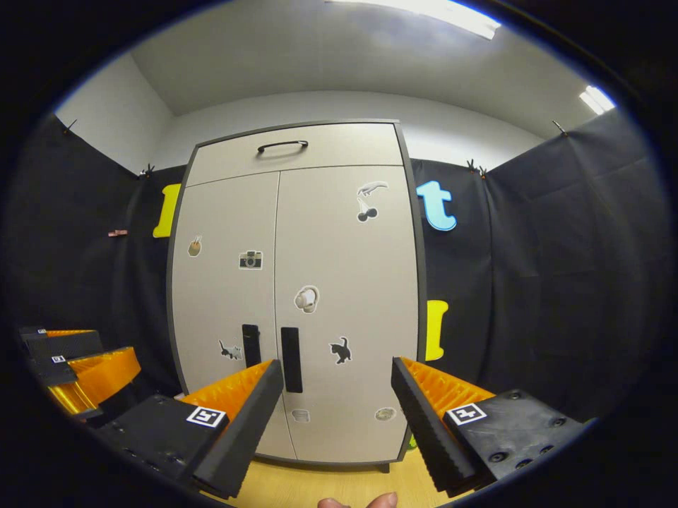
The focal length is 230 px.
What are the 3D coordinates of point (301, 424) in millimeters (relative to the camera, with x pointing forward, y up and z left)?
(328, -389, 75)

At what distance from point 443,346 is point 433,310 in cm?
22.8

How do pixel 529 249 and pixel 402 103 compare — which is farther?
pixel 402 103

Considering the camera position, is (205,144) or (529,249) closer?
(205,144)

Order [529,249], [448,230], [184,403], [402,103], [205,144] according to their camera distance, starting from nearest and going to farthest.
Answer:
[184,403], [205,144], [529,249], [448,230], [402,103]

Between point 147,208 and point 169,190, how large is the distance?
0.551 ft

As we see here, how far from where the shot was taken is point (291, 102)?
1447mm

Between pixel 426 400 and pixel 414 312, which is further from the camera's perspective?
pixel 414 312

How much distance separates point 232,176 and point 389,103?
5.528 ft

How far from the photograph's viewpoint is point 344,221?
407 millimetres

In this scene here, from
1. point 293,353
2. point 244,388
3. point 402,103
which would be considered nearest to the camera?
point 244,388

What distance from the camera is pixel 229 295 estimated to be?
0.385m

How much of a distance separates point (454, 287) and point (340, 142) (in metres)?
0.933

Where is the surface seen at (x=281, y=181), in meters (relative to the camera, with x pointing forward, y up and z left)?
(0.434, 0.170, 0.118)

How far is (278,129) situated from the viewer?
478 millimetres

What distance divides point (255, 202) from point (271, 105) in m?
1.684

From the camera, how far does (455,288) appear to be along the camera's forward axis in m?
1.015

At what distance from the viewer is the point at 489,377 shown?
0.732m

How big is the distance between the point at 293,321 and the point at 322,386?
5.92 inches

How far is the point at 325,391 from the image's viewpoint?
13.51 inches

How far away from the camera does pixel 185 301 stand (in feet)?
1.265

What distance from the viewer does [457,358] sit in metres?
0.954

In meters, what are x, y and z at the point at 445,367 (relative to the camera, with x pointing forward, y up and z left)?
(0.976, -0.684, -0.578)
